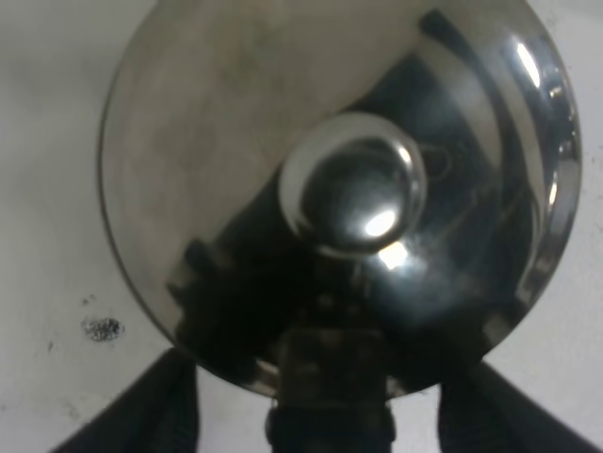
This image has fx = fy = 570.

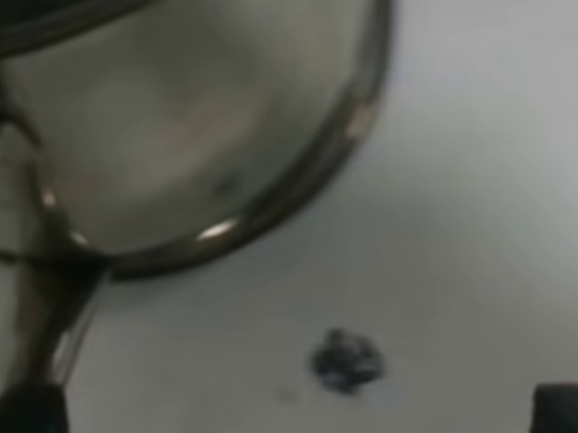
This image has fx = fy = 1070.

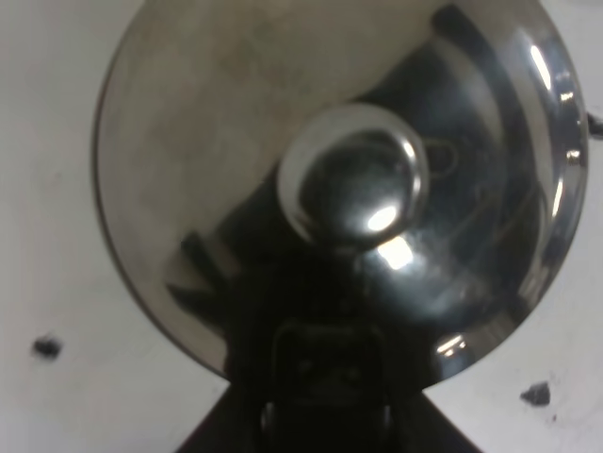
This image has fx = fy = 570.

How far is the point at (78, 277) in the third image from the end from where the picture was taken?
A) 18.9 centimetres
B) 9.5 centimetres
A
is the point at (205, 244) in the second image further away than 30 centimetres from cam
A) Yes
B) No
B
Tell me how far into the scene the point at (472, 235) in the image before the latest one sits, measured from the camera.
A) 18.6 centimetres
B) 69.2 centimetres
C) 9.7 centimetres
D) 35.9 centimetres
A
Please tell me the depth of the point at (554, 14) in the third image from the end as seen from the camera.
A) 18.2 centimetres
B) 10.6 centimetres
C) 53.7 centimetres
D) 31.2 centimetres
A
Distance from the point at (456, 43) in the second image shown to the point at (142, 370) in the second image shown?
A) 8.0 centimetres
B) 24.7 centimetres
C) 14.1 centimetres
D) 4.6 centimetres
A
